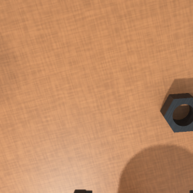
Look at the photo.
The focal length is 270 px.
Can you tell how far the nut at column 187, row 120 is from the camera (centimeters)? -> I'd say 19.9 cm.
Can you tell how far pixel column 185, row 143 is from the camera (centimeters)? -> I'd say 21.2 cm.
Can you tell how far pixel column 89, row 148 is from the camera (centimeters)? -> I'd say 21.4 cm.
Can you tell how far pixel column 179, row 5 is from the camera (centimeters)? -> I'd say 18.5 cm.
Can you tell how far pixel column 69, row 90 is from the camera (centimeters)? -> I'd say 20.2 cm.
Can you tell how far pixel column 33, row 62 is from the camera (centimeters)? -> I'd say 19.7 cm.
